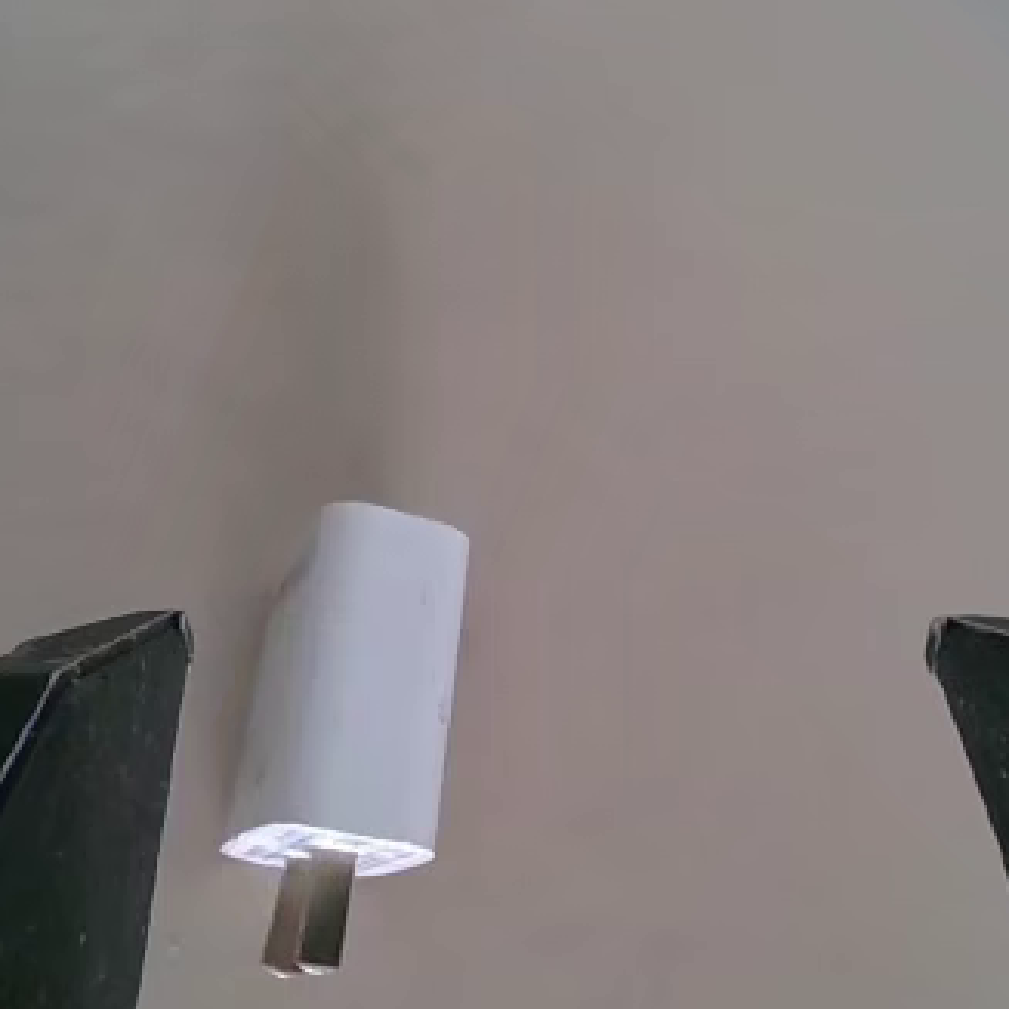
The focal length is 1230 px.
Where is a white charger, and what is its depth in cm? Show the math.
Pixel: (340, 776)
Edge pixels: (305, 974), (393, 510)
Apparent size = √((393 − 305)² + (974 − 510)²) = 472 px
Actual size ≈ 5.9 cm
Depth = focal length × actual size / apparent size = 1230 × 5.9 / 472 = 15.4 cm
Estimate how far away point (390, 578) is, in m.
0.16
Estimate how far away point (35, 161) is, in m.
0.19
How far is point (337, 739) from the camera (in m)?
0.15
